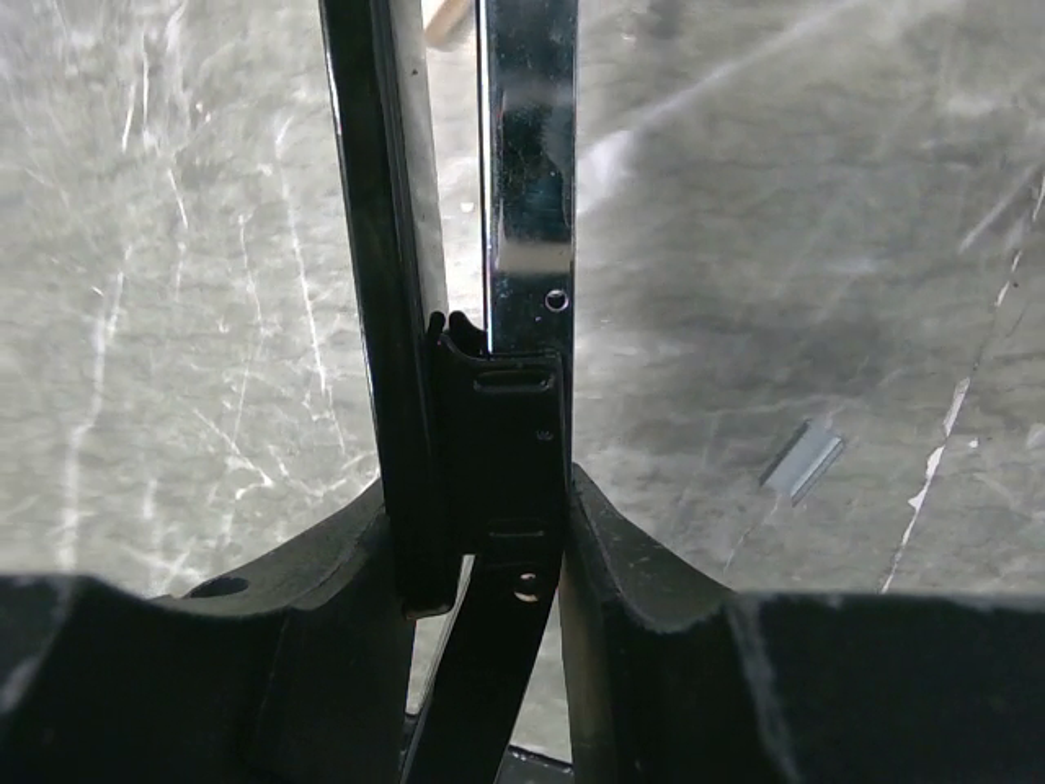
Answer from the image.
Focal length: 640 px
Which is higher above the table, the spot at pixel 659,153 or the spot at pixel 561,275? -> The spot at pixel 561,275.
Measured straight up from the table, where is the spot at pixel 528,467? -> Roughly 0.110 m.
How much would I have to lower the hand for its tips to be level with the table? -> Roughly 0.077 m.
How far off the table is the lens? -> Roughly 0.200 m.
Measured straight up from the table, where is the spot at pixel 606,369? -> Roughly 0.000 m.
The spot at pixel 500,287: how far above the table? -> Roughly 0.106 m.
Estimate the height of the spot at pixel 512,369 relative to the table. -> Roughly 0.108 m.
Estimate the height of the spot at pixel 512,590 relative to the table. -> Roughly 0.115 m.
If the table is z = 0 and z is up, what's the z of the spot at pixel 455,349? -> Roughly 0.110 m.
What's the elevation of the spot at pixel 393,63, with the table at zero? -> Roughly 0.111 m.
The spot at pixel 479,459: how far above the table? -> Roughly 0.112 m.
